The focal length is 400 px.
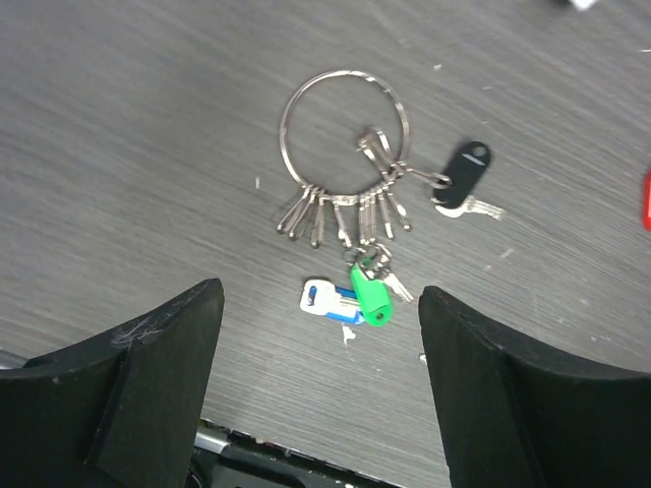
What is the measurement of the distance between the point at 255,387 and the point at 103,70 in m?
0.22

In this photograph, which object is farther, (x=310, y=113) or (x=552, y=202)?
(x=552, y=202)

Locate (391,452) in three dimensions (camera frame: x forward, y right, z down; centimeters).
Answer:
(30.4, 5.0, 15.9)

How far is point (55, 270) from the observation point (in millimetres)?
250

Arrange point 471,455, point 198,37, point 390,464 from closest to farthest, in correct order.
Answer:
1. point 471,455
2. point 198,37
3. point 390,464

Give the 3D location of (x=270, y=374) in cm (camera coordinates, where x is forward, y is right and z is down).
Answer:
(28.0, -3.9, 9.1)

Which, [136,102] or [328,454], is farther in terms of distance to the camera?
[328,454]

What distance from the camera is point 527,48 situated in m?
0.26

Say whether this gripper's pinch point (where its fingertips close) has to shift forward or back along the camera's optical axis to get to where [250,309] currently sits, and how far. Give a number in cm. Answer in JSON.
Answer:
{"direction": "forward", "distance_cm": 12.0}

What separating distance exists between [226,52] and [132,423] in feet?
0.72

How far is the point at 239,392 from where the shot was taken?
280 millimetres

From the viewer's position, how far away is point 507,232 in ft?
0.93

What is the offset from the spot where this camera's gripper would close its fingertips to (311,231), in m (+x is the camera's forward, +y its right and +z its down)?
(0.115, -0.007, -0.027)

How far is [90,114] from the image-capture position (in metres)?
0.24

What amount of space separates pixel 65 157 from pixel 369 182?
7.41 inches

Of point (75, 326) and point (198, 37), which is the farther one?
point (75, 326)

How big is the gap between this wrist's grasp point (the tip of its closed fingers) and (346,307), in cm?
12.7

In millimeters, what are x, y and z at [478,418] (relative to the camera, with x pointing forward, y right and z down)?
(92, 35, 40)

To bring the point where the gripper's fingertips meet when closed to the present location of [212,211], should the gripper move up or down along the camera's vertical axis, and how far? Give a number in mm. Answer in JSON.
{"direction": "up", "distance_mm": 39}

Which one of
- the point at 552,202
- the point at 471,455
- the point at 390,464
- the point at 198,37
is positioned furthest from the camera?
the point at 390,464

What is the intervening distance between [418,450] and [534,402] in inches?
10.87

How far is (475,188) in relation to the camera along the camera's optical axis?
273 millimetres

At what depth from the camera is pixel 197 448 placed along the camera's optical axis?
11.09 inches

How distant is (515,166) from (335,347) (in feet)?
0.58

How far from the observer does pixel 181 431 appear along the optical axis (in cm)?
10.8

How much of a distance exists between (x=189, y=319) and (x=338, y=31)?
0.21 meters

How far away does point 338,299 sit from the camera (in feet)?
0.89
